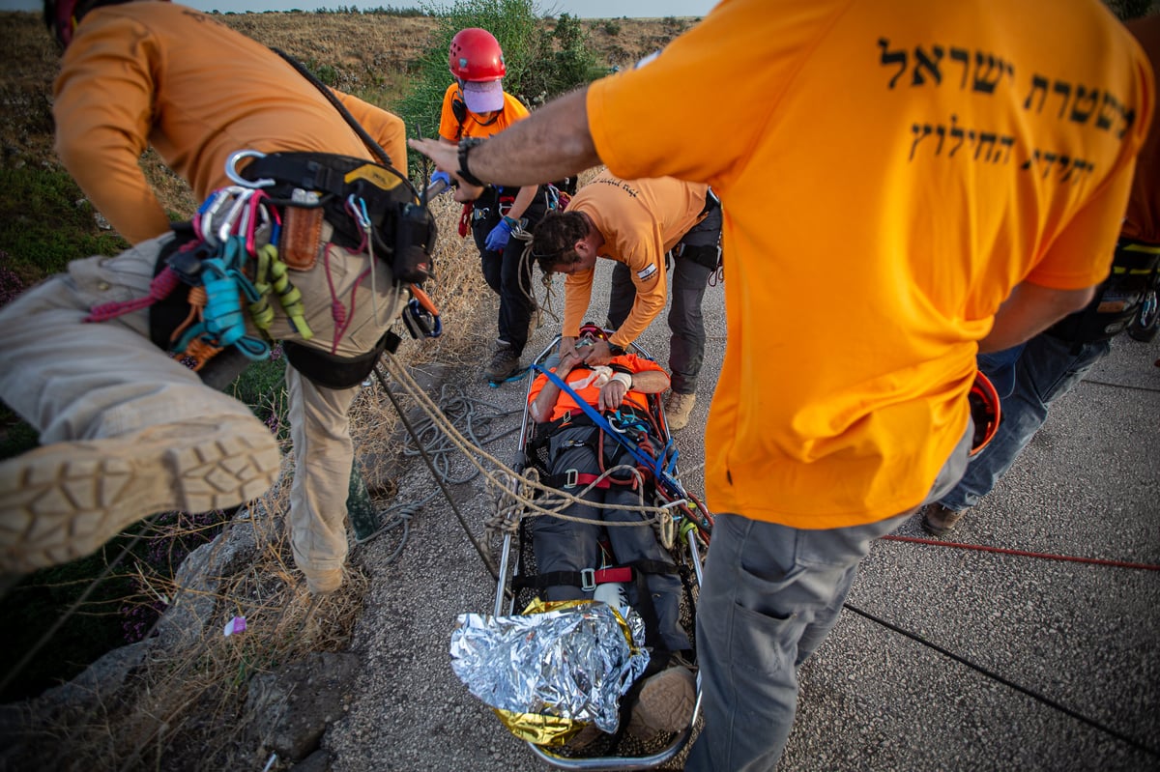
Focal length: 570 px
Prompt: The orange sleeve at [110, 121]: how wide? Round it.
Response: 15 cm

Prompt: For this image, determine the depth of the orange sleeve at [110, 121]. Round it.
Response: 88 cm

